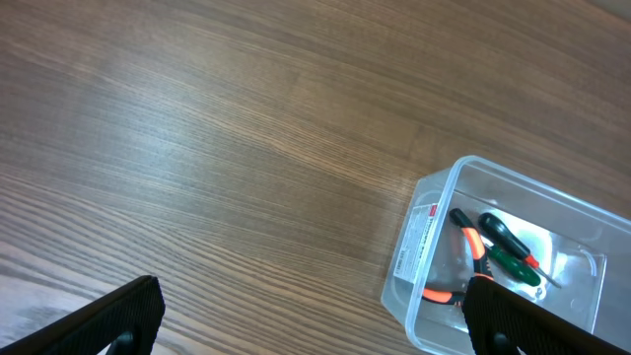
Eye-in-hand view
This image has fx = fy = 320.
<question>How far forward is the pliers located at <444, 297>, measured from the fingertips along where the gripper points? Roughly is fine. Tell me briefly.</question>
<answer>Around 20 cm to go.</answer>
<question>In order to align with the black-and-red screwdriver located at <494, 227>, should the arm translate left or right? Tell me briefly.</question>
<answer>Right, that's it.</answer>
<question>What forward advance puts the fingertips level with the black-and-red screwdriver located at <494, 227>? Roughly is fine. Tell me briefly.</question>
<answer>Around 25 cm to go.</answer>
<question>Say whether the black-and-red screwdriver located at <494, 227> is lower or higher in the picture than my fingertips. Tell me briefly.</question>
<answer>The black-and-red screwdriver located at <494, 227> is higher in the picture.</answer>
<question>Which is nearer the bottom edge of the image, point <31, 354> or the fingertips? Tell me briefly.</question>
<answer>Point <31, 354> is closer to the bottom edge than the fingertips.</answer>
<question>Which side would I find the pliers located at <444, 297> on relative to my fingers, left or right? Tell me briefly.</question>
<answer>right</answer>
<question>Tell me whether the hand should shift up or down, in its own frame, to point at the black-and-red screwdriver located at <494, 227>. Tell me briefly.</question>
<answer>Move the gripper down.</answer>
